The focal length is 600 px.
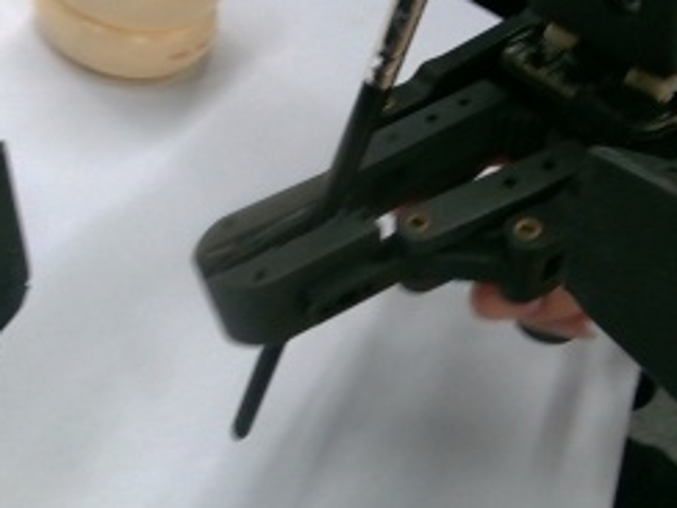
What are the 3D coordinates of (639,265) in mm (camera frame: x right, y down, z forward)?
(39, 1, 85)

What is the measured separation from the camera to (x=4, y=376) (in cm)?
21.3

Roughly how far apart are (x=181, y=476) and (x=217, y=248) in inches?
4.81

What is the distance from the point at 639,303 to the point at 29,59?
31.7 centimetres

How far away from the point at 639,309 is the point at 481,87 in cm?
9.9

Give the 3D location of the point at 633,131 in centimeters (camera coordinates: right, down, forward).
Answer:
(6.7, -2.8, 14.5)

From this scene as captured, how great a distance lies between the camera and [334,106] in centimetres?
36.8

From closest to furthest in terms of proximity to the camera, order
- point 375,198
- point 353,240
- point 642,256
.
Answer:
1. point 642,256
2. point 353,240
3. point 375,198

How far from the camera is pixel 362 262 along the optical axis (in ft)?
0.453

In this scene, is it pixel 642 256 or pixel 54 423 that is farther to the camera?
pixel 54 423

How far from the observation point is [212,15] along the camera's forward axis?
1.049 feet

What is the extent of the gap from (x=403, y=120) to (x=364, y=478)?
15.0 cm

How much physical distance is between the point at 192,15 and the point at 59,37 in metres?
0.073

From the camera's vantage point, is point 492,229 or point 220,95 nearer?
point 492,229

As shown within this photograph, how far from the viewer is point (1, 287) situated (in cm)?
7.8

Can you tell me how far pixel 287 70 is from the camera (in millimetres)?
372

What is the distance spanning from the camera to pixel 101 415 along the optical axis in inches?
8.65

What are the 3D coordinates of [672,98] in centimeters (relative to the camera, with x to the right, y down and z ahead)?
(7.8, -3.7, 15.1)

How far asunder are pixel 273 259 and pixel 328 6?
34.5 cm

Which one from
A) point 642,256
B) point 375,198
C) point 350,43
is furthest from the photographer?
point 350,43

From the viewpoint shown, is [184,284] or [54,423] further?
[184,284]

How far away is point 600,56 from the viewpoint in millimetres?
159

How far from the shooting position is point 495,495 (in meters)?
0.266
